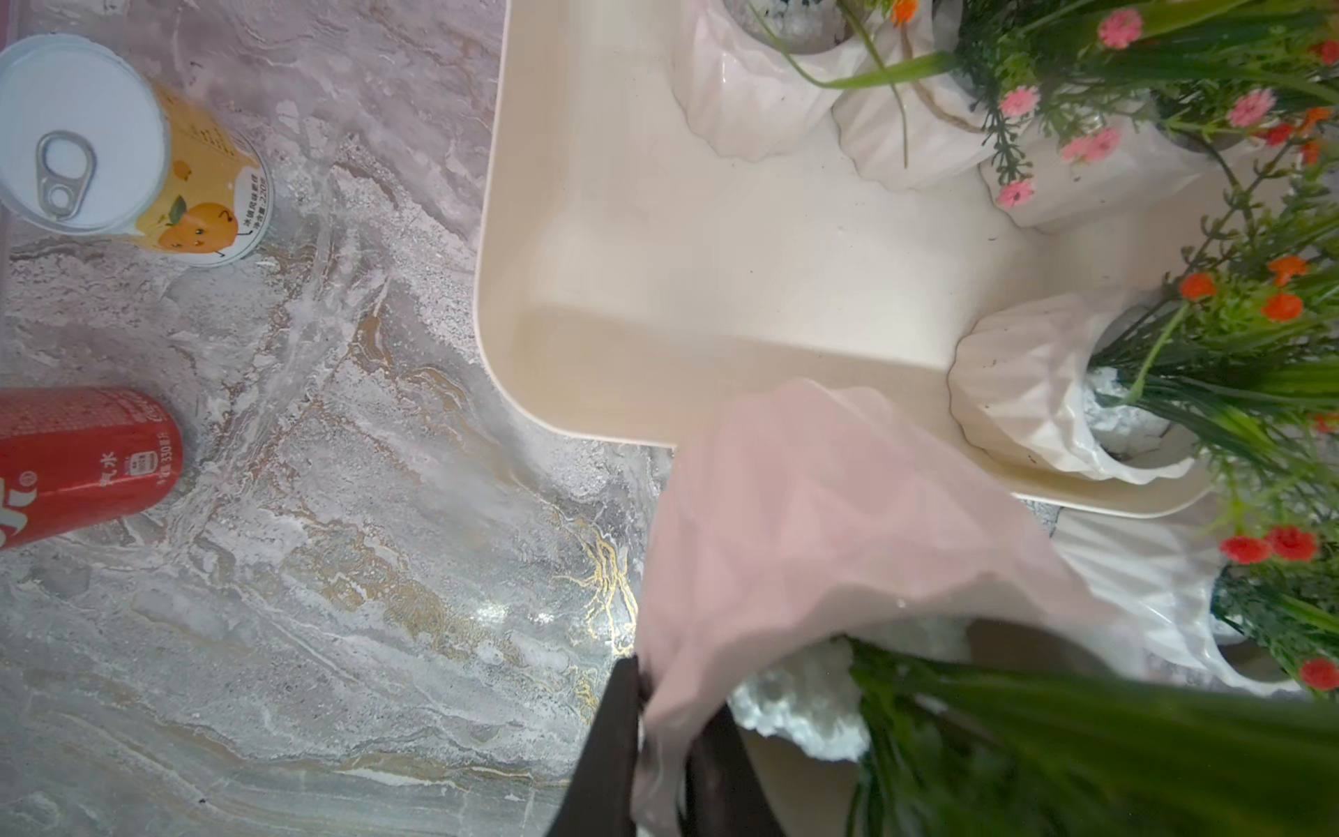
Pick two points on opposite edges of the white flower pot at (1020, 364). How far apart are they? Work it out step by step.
Real size ≈ 8.4 cm
Edge pixels: (1047, 298), (1082, 475)
Size in pixels = sqrt((1082 - 1047)^2 + (475 - 298)^2) = 180 px
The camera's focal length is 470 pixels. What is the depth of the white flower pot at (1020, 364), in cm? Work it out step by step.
Distance = focal length * real size / size in pixels = 470 * 8.4 / 180 = 21.9 cm
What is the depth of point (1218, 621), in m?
0.226
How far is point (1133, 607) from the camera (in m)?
0.254
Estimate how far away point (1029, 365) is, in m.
0.233
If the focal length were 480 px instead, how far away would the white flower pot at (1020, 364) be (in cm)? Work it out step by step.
Distance = focal length * real size / size in pixels = 480 * 8.4 / 180 = 22.4 cm
